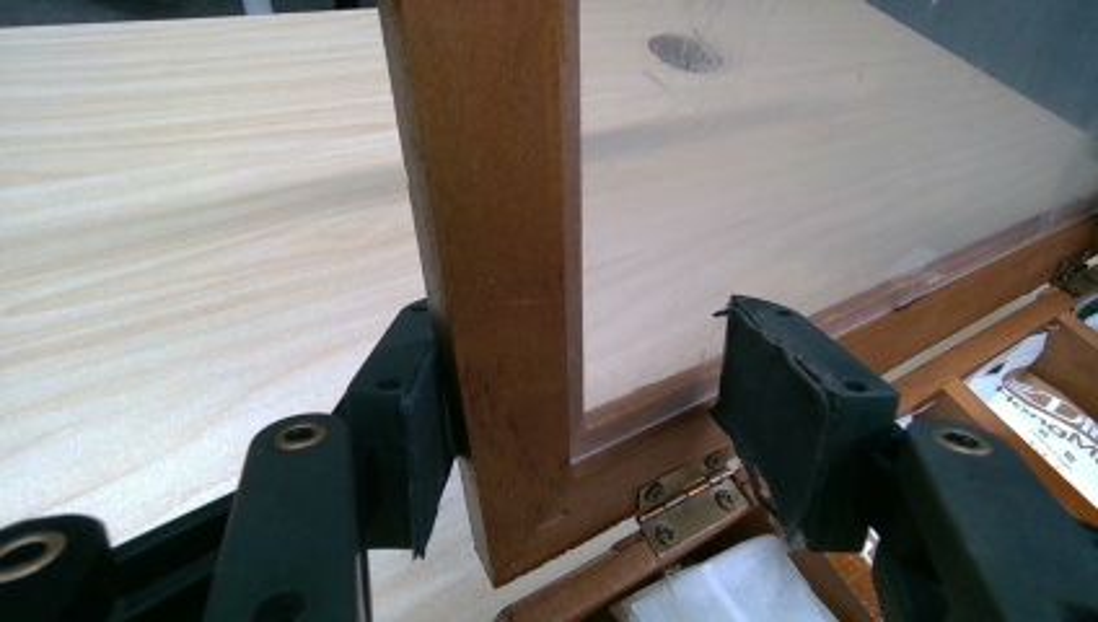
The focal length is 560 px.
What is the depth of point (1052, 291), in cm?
18.2
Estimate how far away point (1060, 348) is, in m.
0.172
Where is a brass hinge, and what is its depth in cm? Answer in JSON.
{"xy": [692, 498], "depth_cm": 10.4}
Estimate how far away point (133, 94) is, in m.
0.240
